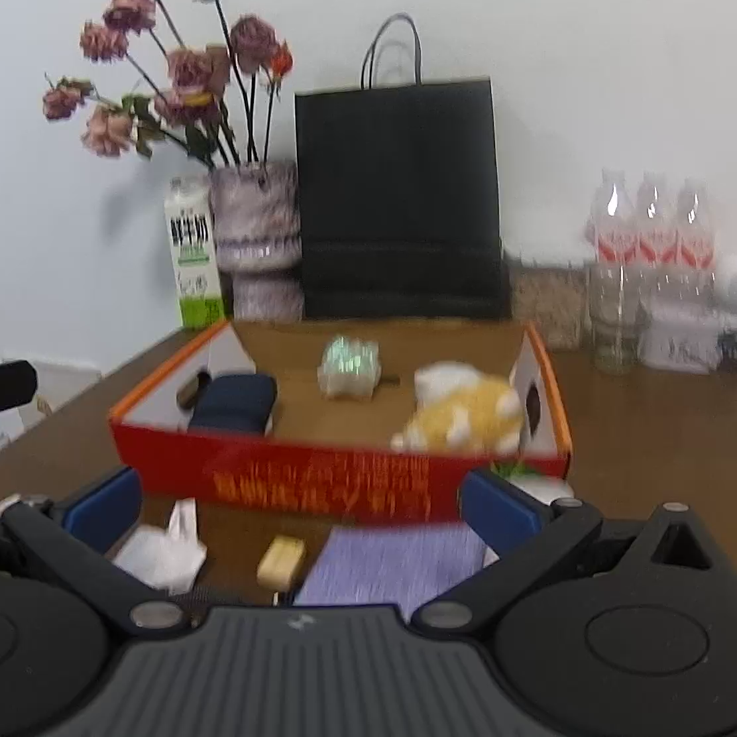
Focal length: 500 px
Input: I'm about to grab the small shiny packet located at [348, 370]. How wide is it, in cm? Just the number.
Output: 5.9
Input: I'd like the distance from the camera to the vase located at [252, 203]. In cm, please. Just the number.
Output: 62.7
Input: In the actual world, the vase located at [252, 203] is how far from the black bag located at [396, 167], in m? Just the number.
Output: 0.194
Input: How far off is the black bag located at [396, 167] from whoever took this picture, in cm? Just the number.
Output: 55.2
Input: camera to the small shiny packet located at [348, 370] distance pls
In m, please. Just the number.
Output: 0.471
